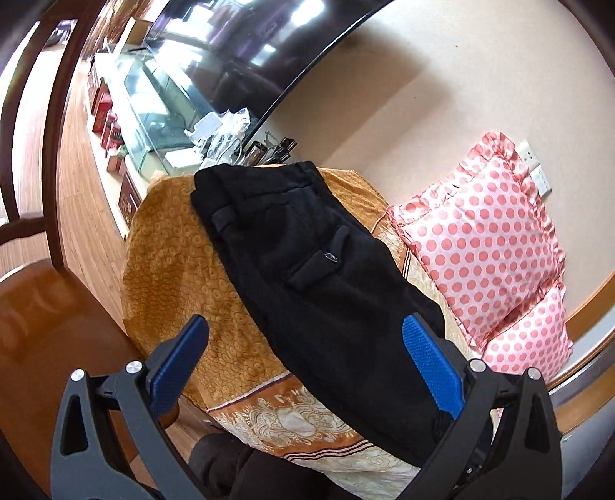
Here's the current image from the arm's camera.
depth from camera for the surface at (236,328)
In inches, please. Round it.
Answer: approximately 7 inches
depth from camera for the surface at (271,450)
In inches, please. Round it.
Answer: approximately 8 inches
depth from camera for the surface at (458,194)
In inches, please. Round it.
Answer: approximately 21 inches
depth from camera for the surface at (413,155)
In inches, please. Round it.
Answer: approximately 24 inches
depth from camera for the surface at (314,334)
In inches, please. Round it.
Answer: approximately 6 inches
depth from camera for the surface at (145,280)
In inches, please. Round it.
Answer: approximately 9 inches
